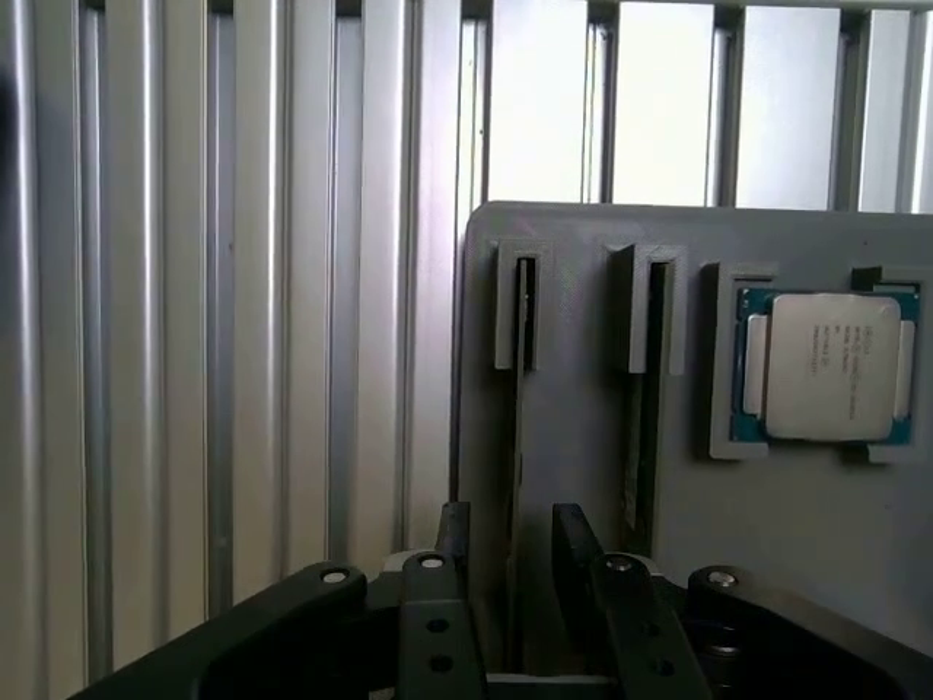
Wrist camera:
measured depth of the square silver chip located at [834, 346] - 6.4 inches
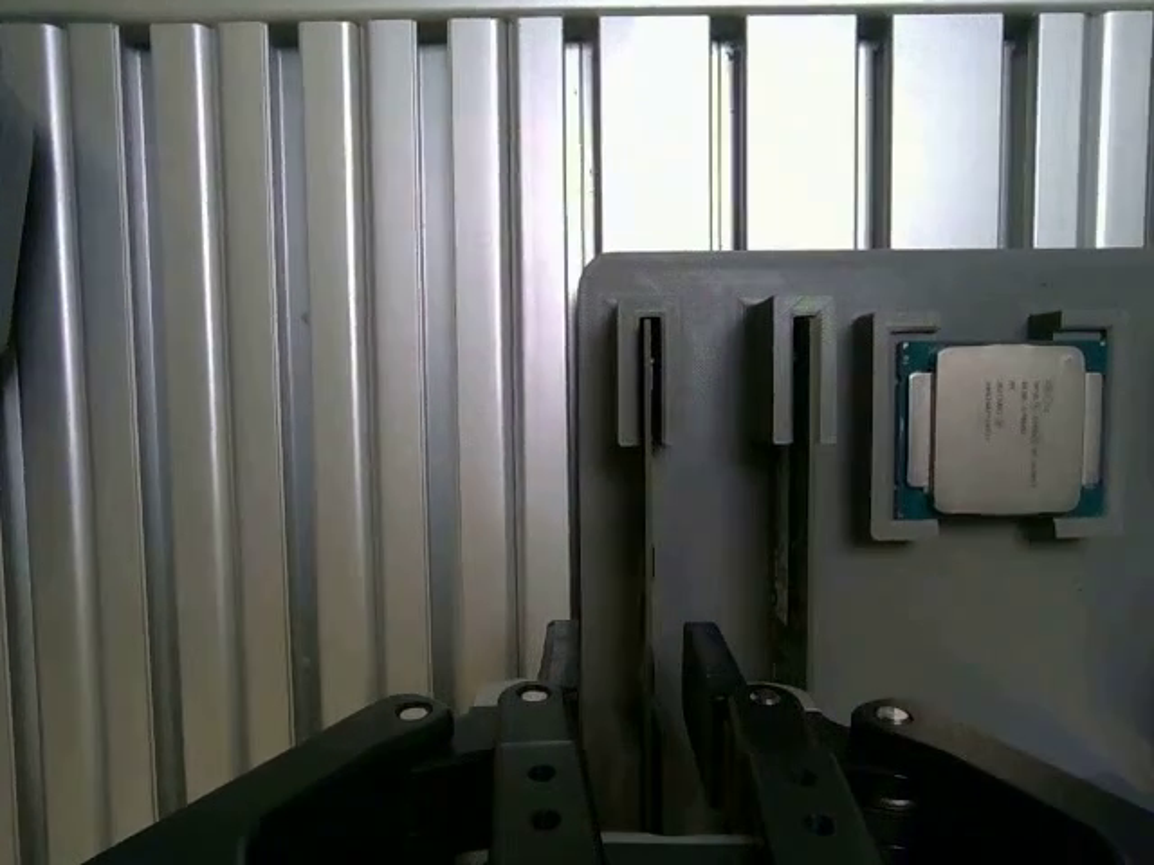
measured depth of the processor chip located at [1007, 400] - 6.8 inches
